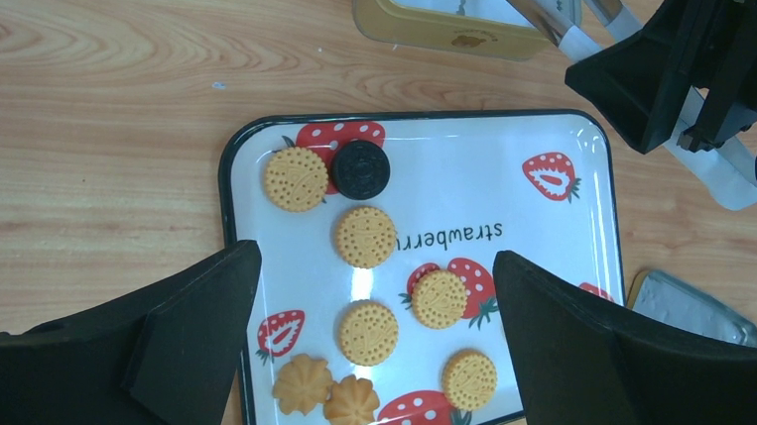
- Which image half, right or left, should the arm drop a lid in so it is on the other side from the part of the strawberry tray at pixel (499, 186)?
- Left
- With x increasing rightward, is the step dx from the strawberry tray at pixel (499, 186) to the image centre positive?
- No
